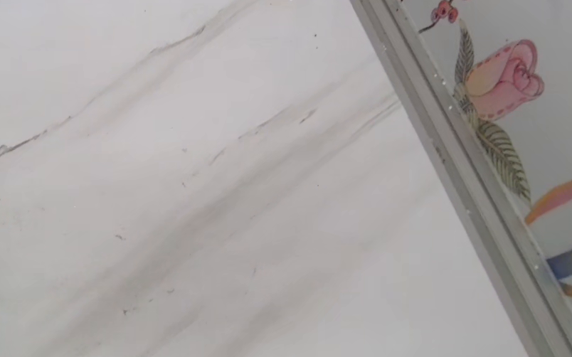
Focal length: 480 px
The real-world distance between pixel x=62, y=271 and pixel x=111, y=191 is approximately 2.3 in.
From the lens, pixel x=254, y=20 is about 15.6 in away.
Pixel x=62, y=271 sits 10.3 in from the camera.
